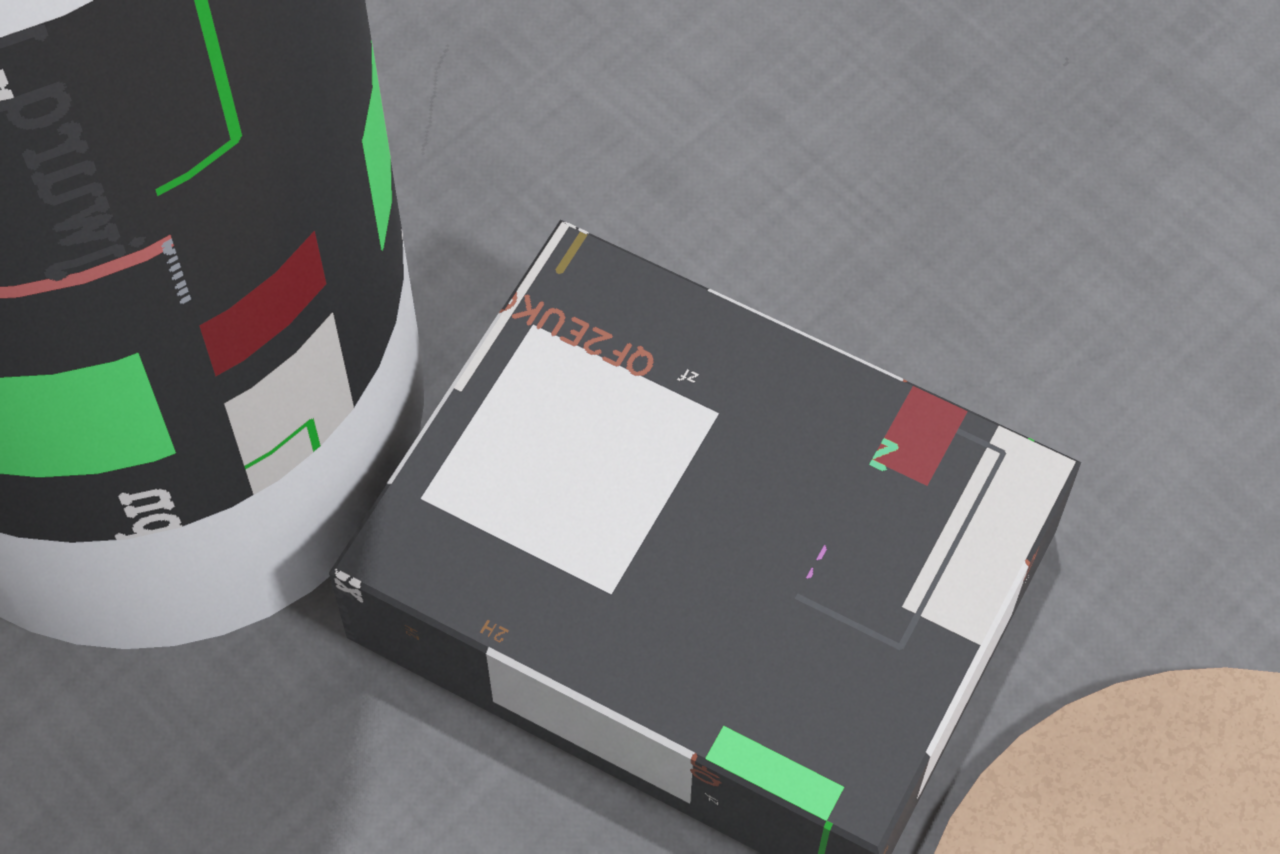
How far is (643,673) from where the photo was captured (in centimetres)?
34.9

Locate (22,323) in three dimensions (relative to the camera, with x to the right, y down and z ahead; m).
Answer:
(-0.073, -0.012, 0.289)

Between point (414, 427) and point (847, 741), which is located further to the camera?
point (414, 427)

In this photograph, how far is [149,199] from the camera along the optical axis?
27.6cm

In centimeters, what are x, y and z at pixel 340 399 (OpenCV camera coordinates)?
(-4.3, -0.4, 34.7)

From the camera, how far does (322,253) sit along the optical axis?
31.6cm

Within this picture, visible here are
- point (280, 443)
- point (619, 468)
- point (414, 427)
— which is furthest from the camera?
point (414, 427)

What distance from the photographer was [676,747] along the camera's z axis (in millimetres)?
344

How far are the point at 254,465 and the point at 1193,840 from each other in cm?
14.8

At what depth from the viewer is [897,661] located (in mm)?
350

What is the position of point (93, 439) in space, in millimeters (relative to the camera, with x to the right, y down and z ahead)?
(-71, 2, 317)

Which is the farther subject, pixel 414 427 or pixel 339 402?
pixel 414 427

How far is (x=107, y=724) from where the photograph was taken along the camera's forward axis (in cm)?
37.3

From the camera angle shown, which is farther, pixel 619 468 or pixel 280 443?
pixel 619 468

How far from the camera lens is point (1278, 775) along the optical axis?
36.6 centimetres

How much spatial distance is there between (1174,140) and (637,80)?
0.308 ft

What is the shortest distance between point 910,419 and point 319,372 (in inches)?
3.58

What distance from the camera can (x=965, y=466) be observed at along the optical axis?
364 mm

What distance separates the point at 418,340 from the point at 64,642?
7.3 centimetres

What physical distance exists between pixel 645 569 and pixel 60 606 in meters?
0.088

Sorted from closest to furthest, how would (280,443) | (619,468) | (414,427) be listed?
(280,443)
(619,468)
(414,427)

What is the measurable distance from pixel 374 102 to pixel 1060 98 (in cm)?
15.1

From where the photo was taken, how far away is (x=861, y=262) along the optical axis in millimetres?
411
